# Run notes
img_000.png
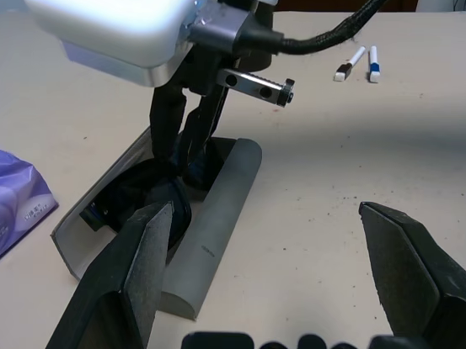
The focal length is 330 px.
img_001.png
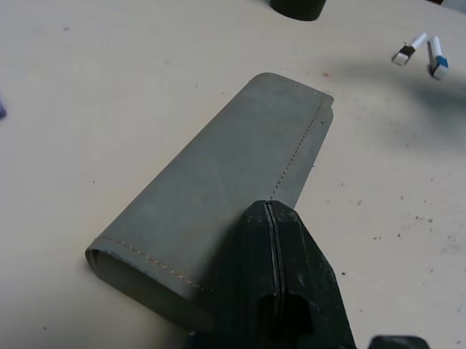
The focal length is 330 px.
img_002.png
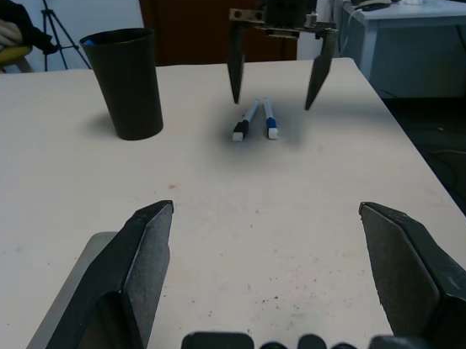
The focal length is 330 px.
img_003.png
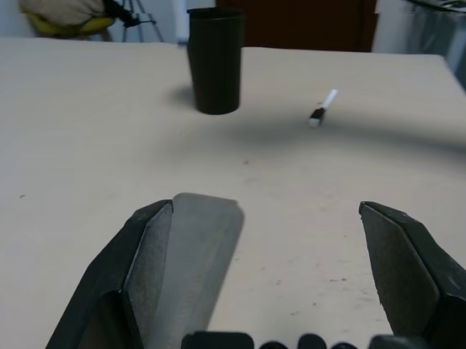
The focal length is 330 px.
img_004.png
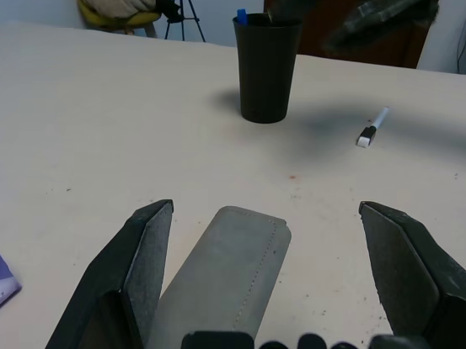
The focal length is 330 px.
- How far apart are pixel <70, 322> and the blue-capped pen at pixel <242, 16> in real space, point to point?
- Roughly 14.1 inches.
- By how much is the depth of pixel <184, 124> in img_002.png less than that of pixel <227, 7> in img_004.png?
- 64.8 inches.
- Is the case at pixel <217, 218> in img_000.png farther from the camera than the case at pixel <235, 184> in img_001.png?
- Yes.
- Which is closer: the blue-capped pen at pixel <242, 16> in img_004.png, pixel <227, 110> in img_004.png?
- The blue-capped pen at pixel <242, 16> in img_004.png.
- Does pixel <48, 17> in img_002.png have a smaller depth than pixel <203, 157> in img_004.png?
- No.
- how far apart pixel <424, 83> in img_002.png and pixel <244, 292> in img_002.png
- Roughly 85.4 inches.
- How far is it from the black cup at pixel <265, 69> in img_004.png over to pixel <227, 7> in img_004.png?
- Roughly 76.7 inches.
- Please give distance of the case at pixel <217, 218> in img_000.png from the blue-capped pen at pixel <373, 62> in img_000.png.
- Roughly 12.8 inches.
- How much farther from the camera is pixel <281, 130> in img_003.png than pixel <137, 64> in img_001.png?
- 5.6 inches.
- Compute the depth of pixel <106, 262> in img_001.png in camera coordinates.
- Roughly 4.4 inches.
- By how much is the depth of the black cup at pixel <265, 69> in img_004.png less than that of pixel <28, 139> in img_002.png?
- 2.5 inches.
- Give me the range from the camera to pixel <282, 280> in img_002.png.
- Roughly 8.5 inches.
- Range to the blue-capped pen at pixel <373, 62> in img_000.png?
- Roughly 16.5 inches.
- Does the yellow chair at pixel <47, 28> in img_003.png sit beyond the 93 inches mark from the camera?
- No.
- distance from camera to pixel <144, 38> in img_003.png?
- Roughly 85.3 inches.
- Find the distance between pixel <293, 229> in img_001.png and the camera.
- Roughly 3.7 inches.
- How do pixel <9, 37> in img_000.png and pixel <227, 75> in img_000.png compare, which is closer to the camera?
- Pixel <227, 75> in img_000.png.
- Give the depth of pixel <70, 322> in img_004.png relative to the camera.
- Roughly 2.6 inches.
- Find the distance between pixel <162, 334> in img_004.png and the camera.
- Roughly 6.6 inches.
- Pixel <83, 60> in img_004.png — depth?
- Roughly 24.8 inches.
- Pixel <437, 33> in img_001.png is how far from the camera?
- Roughly 16.7 inches.
